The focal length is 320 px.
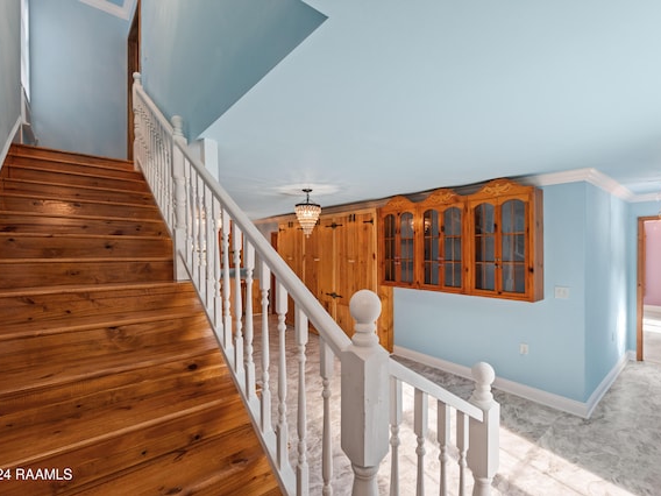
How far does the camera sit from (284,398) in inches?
44.7

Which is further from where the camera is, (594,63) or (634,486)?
(634,486)

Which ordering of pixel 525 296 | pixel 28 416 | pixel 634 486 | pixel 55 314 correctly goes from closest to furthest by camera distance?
pixel 28 416 → pixel 55 314 → pixel 634 486 → pixel 525 296

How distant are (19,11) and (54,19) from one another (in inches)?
60.4

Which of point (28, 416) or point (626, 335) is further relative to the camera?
point (626, 335)

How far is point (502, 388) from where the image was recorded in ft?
11.0

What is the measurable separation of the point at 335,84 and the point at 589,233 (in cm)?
292

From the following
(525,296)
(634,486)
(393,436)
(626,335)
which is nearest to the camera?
(393,436)

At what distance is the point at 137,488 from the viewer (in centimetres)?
107

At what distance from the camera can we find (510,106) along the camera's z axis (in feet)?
4.96

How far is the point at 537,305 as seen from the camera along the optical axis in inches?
124

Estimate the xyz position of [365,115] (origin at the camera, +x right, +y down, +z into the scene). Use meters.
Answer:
(0.19, -0.69, 1.67)

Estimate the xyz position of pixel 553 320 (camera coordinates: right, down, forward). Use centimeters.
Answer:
(217, 71, 303)

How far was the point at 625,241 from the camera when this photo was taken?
404 centimetres

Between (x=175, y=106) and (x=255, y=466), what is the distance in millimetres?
2388

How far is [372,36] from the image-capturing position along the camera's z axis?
1053mm

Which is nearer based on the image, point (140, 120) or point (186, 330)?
point (186, 330)

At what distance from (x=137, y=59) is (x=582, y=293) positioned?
6.03 meters

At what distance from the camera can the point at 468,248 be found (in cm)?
327

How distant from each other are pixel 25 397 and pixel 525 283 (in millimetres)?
3390

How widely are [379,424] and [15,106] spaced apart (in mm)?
3782

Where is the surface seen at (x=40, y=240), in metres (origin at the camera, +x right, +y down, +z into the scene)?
(-1.62, -0.04, 1.85)

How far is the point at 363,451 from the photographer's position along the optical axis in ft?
2.58
